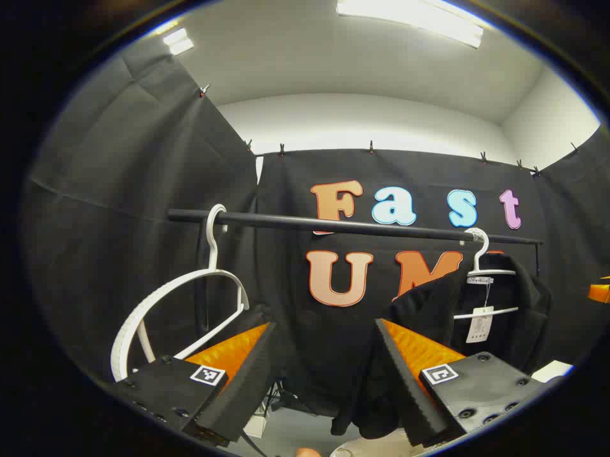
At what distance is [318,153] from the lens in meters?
1.22

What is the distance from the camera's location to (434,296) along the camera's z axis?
0.31m

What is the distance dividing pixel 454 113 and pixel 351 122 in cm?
134.3

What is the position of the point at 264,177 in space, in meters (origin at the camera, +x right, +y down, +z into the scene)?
(-0.261, -0.366, 1.238)

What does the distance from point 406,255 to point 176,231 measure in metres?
0.96

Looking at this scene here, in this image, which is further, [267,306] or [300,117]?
[300,117]

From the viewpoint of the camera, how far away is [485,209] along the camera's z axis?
0.77 metres

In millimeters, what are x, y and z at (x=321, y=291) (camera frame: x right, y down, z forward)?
(78, 351, 956)

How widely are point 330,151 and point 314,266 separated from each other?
0.82m

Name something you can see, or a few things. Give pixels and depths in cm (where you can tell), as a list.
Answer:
- empty white hanger (174, 304)
- dark clothes rail (352, 225): 29.7 cm
- black garment (428, 304): 31.0 cm
- paper tag (479, 324): 25.5 cm

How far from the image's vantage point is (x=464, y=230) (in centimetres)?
79.6

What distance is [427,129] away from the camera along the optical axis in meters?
1.53

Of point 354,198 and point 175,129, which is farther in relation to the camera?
point 354,198

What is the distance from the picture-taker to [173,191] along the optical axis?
0.58 meters

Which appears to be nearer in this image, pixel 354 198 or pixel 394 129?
pixel 354 198

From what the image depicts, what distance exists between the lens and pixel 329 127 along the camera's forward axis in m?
1.67

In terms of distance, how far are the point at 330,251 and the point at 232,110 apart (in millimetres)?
2199

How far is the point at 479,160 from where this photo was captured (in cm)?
85.4
